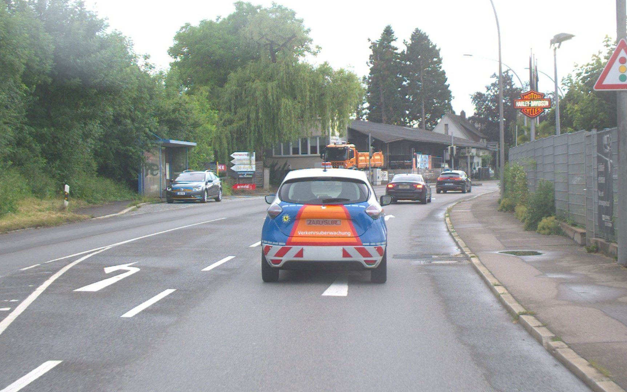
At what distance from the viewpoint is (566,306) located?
13.5 metres

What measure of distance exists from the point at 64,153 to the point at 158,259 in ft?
98.2

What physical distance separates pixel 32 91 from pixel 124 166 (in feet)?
56.6

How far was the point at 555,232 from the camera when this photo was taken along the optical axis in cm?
2698

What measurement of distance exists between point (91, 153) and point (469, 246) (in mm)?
28593

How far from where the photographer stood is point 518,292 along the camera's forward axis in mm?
14941

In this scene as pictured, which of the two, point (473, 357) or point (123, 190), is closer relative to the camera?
point (473, 357)

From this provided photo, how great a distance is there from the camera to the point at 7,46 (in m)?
44.2

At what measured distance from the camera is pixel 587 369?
9.31 metres

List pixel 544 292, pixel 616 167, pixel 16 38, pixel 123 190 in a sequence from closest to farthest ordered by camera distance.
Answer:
pixel 544 292, pixel 616 167, pixel 16 38, pixel 123 190

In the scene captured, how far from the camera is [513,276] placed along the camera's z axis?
17.3 meters

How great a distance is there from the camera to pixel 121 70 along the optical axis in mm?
49622

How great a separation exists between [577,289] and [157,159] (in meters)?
46.4

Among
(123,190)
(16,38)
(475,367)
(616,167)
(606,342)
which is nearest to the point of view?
(475,367)

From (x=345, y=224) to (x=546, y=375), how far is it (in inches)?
263

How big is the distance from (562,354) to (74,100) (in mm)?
40264

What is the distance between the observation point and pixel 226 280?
670 inches

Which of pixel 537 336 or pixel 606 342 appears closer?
pixel 606 342

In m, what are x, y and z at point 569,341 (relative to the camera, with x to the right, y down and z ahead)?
(2.19, 1.24, 10.68)

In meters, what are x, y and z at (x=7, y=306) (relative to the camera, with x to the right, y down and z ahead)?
(-3.40, 1.21, 13.79)

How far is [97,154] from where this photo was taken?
51512 mm

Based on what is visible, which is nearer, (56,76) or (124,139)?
(56,76)

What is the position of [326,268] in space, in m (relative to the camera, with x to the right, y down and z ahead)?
(0.16, 0.92, 15.87)
